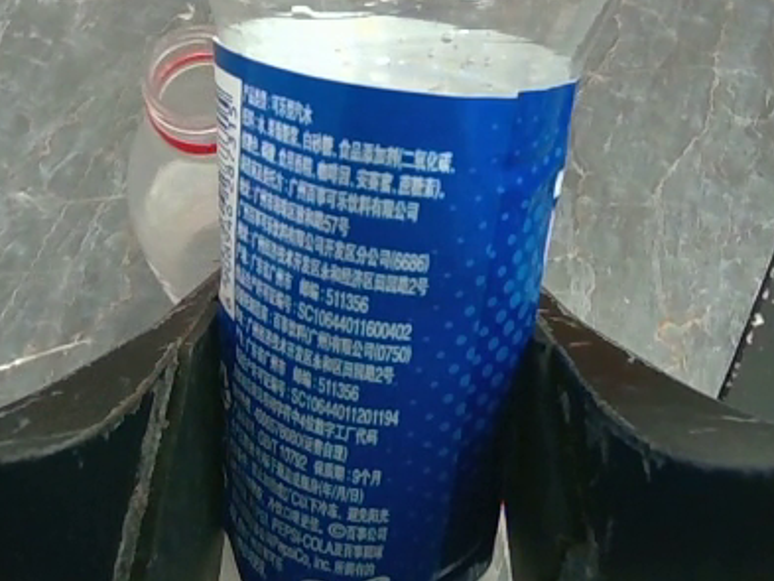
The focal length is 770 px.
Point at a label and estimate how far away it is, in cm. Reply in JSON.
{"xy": [387, 213], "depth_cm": 8.9}
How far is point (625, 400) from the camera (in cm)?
8.7
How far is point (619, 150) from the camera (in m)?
0.459
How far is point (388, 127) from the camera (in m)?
0.086
